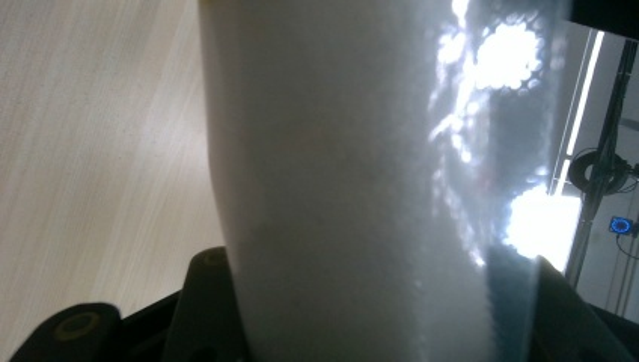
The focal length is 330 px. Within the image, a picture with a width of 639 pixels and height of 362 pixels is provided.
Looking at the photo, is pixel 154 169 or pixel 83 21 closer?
pixel 83 21

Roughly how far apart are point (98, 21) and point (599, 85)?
134.9 cm

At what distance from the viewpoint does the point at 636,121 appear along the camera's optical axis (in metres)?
1.04

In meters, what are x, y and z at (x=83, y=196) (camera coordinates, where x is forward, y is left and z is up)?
(0.202, 0.146, -0.010)

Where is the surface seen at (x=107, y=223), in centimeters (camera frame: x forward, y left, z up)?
(23.3, 15.1, -3.1)

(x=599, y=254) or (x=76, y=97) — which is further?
(x=599, y=254)

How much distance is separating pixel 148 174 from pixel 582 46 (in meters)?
1.30

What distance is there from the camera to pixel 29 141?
155 millimetres

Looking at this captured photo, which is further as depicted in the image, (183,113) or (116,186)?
(183,113)

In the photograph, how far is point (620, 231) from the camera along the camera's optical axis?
3.698 ft

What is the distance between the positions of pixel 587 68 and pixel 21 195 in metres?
1.37

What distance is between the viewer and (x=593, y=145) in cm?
107.8

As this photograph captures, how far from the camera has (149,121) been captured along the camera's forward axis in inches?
9.73

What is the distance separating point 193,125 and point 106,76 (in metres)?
0.13

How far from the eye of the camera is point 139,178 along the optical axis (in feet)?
0.84

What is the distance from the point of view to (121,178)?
233 millimetres

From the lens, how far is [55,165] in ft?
0.57
